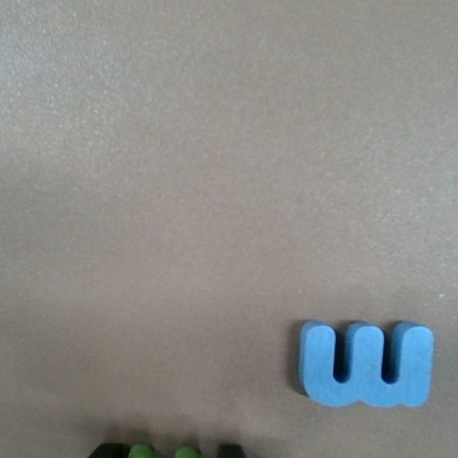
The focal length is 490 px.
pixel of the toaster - Not found.
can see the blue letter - Yes.
